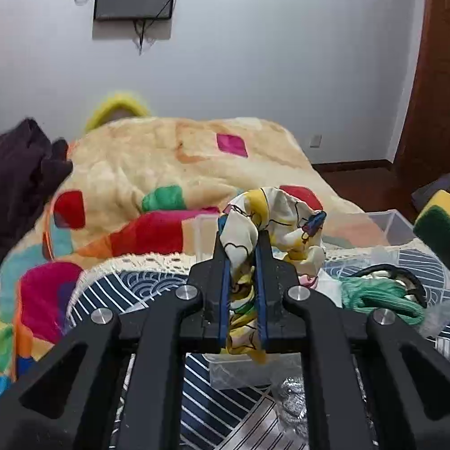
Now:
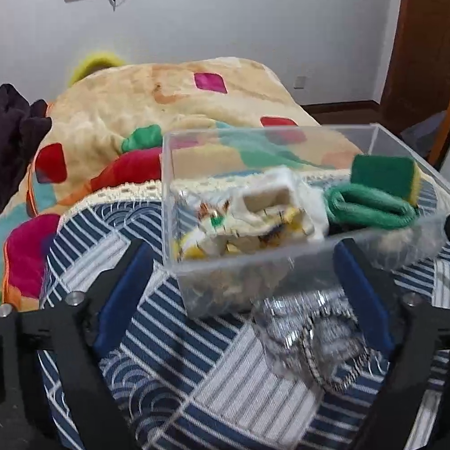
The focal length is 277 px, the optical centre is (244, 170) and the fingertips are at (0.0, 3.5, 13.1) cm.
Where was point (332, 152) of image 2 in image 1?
[347, 225]
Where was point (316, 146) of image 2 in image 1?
[333, 218]
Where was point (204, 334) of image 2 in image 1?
[225, 403]
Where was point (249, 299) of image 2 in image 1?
[268, 377]
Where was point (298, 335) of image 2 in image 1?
[309, 409]
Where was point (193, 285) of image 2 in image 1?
[222, 366]
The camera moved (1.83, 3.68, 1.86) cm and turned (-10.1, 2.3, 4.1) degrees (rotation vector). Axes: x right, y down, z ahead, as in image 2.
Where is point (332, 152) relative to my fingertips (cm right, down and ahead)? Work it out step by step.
In image 1: (347, 225)
Lens distortion: too large to triangulate
Depth ≈ 32.7 cm
Right of the camera ≈ 10.8 cm
Down from the camera ≈ -2.2 cm
From the fingertips = (right, down, depth) - fingertips = (10.8, -2.2, 32.7) - (0.0, 3.5, 13.1) = (10.8, -5.7, 19.6) cm
Is that point where the fingertips would close? no
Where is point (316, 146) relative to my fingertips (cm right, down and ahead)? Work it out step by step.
In image 1: (333, 218)
Lens distortion: too large to triangulate
Depth ≈ 31.5 cm
Right of the camera ≈ 8.5 cm
Down from the camera ≈ -2.8 cm
From the fingertips = (right, down, depth) - fingertips = (8.5, -2.8, 31.5) - (0.0, 3.5, 13.1) = (8.5, -6.3, 18.4) cm
Is that point where the fingertips would close? no
